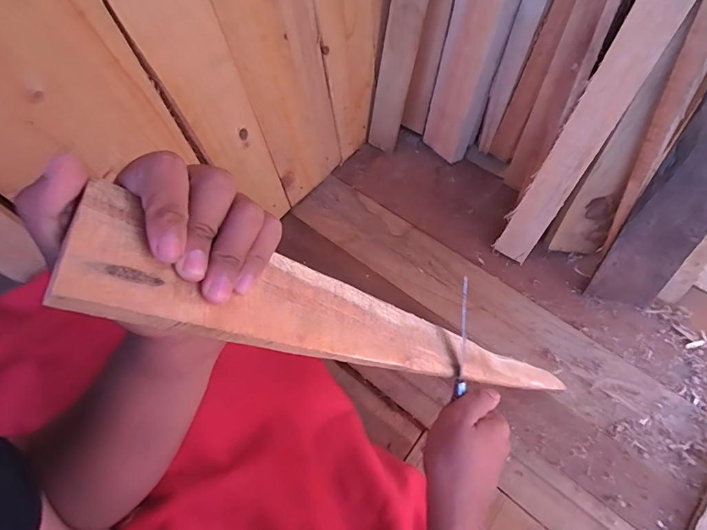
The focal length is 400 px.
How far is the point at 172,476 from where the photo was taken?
386 millimetres

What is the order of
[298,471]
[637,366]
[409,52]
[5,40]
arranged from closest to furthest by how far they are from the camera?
[5,40] < [298,471] < [637,366] < [409,52]

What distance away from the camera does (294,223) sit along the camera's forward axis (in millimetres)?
750

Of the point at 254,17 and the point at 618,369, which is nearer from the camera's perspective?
the point at 254,17

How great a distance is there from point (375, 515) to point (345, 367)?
20.1 cm

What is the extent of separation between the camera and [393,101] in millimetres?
749

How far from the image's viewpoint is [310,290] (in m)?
0.272

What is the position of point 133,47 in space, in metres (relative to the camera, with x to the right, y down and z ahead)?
(-0.216, -0.215, 0.416)

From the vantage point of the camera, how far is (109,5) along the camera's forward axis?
1.260 feet

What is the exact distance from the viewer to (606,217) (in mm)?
623

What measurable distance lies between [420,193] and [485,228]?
0.459ft

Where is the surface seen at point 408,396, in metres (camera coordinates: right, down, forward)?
(0.083, 0.195, 0.592)

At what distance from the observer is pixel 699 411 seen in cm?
54.9

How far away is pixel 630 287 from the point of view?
588 mm

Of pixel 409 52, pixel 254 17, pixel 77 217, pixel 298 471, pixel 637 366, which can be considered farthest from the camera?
pixel 409 52

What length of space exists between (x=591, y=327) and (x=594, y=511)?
0.859ft

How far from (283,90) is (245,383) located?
0.408m

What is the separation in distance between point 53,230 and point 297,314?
0.127 meters

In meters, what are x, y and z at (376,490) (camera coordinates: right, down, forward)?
(0.028, 0.258, 0.460)

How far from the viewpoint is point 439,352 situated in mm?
361

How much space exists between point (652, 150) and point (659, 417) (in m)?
0.377

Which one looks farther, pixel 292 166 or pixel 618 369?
pixel 292 166
